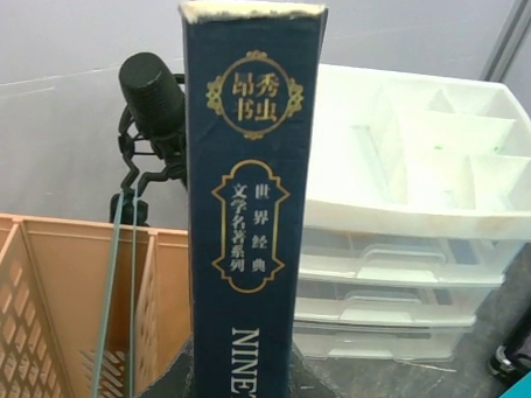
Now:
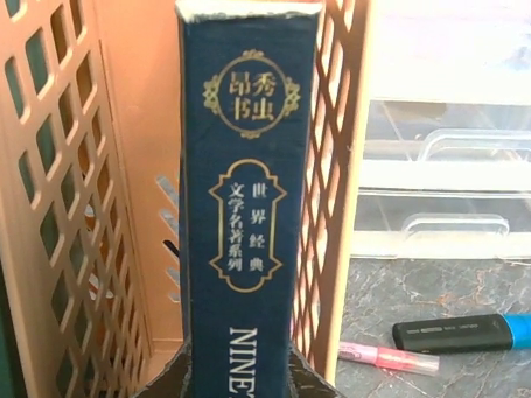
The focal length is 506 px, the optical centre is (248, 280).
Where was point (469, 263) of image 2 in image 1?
[375, 362]
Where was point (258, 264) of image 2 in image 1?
moved
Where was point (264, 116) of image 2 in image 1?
moved
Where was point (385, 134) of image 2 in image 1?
[320, 292]
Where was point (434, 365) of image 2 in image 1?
out of view
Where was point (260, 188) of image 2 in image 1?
moved
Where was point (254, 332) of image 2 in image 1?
moved
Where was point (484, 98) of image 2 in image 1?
[381, 282]
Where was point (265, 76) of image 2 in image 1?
moved
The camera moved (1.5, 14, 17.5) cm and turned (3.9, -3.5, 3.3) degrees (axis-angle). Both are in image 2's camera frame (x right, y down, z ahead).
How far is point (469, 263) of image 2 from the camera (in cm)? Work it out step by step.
Match in image 1: (375, 362)
Lens distortion: small
With the camera's turn undone = (375, 362) rotated by (-3.9, 3.5, -3.3) degrees = (416, 391)
Shift in y = 391 - 263 = 128 px
Pixels from centre = 391 - 280 = 111 px
Depth = (focal length * move down - pixels from centre * move ahead) / shift = (506 * 14 - 111 * 17.5) / 128 = (7084 - 1942.5) / 128 = 5141.5 / 128 = 40.2 cm
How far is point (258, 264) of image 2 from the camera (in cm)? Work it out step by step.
Match in image 1: it moved, so can't triangulate
Depth: about 7.2 cm
